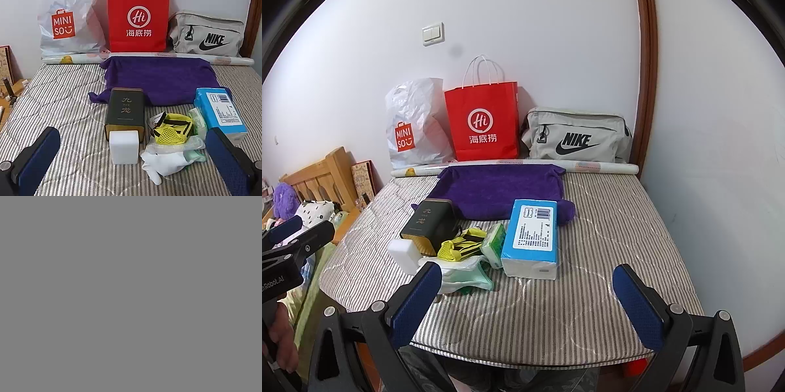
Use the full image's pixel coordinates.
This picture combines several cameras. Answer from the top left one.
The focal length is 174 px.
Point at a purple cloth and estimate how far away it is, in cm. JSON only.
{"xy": [159, 78], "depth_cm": 55.8}
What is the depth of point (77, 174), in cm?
29.1
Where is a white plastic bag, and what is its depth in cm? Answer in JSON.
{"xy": [68, 15], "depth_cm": 54.1}
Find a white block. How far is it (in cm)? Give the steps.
Position in the image: (124, 147)
Edges: (109, 148), (139, 147)
Size in the image = sqrt((139 - 109)**2 + (148 - 147)**2) = 30 px
Physical size ~ 5.0 cm
Distance = focal length * physical size / size in the image = 174 * 5.0 / 30 = 29.0 cm
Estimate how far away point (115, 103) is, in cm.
37.6
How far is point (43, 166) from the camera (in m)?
0.079
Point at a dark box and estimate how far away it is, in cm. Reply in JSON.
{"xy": [126, 110], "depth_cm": 36.0}
